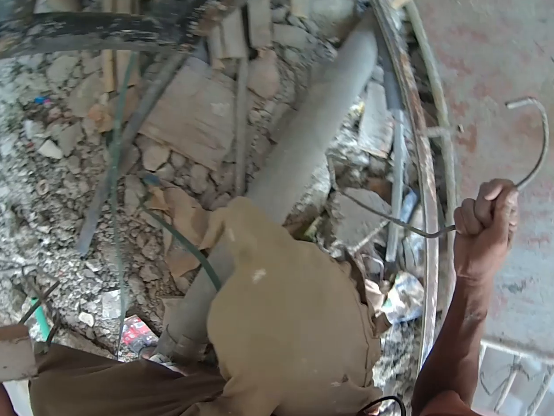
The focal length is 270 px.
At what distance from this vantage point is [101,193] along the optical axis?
440mm

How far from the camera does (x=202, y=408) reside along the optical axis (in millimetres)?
263

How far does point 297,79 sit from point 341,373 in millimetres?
587

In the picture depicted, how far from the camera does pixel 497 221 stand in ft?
0.755

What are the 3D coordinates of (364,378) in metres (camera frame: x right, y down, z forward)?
(0.092, 0.172, 0.228)

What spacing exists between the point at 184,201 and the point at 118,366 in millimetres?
329

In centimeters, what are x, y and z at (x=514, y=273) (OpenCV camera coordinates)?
(52.0, 12.8, 41.0)

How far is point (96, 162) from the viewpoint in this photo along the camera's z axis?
1.487ft

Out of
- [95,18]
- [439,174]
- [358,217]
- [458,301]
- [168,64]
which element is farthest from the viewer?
[439,174]

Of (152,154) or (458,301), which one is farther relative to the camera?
(152,154)

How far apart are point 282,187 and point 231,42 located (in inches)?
11.87

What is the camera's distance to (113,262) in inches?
19.06

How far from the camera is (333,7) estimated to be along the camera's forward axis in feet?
1.717

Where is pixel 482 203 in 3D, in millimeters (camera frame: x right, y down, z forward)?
(237, -10, 248)

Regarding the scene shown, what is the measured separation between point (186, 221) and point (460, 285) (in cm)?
48.1

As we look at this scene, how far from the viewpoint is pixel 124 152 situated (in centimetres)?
45.7

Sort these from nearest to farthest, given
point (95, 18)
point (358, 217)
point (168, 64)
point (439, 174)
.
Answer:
1. point (95, 18)
2. point (168, 64)
3. point (358, 217)
4. point (439, 174)

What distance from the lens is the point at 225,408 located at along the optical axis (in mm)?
253

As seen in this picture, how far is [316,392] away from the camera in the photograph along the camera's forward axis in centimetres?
18.5

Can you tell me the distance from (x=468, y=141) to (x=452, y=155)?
56 millimetres

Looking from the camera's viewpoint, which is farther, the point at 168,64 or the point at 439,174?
the point at 439,174

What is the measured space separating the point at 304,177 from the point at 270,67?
253 millimetres
